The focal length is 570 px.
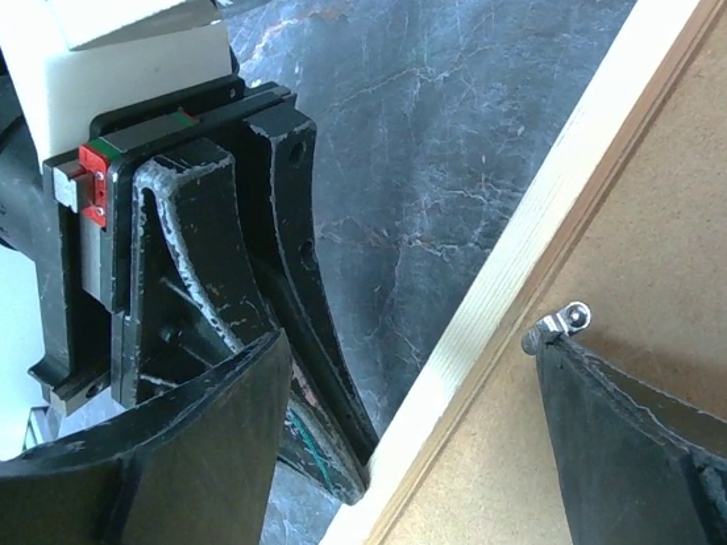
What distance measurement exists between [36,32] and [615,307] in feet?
0.465

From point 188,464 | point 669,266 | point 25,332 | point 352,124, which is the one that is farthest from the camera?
point 25,332

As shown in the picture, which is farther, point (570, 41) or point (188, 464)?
point (570, 41)

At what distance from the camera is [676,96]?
0.433 feet

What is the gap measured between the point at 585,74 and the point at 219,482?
140mm

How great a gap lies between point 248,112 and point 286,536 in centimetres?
18.8

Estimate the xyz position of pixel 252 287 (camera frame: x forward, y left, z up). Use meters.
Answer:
(0.159, 0.030, -0.004)

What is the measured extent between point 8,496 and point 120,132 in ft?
0.340

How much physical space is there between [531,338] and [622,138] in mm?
59

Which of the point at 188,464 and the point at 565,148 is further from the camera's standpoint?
the point at 565,148

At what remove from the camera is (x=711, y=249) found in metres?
0.124

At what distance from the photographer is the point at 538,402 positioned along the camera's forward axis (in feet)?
0.516

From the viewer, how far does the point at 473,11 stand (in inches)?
7.55

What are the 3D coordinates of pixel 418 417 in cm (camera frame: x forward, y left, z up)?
(17.5, -1.7, -4.5)

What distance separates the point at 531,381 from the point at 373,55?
0.477 feet

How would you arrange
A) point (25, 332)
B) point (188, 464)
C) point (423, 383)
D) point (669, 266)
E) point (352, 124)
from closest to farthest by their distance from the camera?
point (188, 464)
point (669, 266)
point (423, 383)
point (352, 124)
point (25, 332)

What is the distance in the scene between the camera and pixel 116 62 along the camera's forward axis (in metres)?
0.131

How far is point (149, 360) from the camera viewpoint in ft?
0.559

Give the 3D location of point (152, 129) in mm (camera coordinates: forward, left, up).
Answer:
(139, 49, 33)

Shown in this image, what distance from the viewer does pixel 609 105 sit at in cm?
14.2

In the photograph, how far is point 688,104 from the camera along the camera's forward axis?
0.130 metres

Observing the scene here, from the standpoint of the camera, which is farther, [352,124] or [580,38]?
[352,124]

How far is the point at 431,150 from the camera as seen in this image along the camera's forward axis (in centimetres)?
20.3
